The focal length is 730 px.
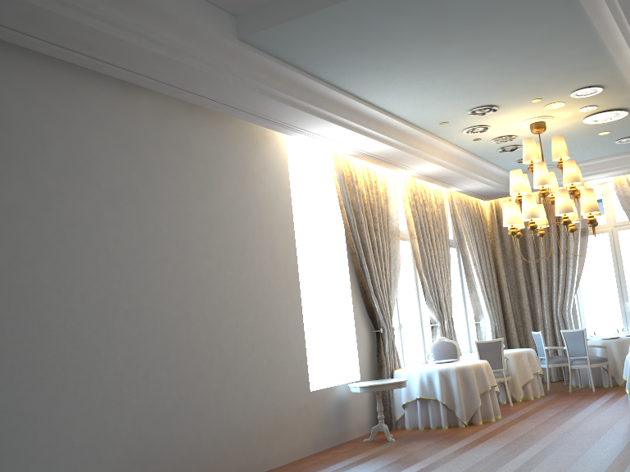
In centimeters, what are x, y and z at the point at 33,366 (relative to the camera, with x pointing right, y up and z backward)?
(-227, -105, -593)

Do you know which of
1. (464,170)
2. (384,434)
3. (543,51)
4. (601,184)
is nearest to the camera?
(543,51)

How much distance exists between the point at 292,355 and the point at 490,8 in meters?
4.73

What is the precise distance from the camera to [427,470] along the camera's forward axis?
288 inches

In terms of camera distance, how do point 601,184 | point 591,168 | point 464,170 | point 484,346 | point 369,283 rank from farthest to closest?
point 601,184 > point 591,168 > point 464,170 > point 484,346 > point 369,283

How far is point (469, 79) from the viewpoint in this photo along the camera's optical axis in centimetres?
874

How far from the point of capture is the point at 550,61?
838 centimetres

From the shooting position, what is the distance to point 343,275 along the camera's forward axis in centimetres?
1076

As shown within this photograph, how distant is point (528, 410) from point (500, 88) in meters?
4.98

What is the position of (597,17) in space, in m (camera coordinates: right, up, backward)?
(2.80, 2.16, -7.10)

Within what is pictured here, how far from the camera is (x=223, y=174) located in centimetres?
848

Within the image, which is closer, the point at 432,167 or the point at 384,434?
the point at 384,434

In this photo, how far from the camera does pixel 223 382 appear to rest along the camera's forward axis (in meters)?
7.90

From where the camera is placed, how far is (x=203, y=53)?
685 centimetres

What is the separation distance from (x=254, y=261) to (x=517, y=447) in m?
3.68

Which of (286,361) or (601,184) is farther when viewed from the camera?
(601,184)

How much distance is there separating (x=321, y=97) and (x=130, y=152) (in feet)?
8.14

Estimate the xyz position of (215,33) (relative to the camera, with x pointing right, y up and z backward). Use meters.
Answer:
(-0.91, 1.85, -6.66)

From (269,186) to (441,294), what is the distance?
5034 mm

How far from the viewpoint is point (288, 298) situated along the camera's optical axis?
9.24 metres

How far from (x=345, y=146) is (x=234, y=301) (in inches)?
123

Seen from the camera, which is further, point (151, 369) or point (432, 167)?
point (432, 167)

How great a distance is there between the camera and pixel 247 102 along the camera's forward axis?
801 cm
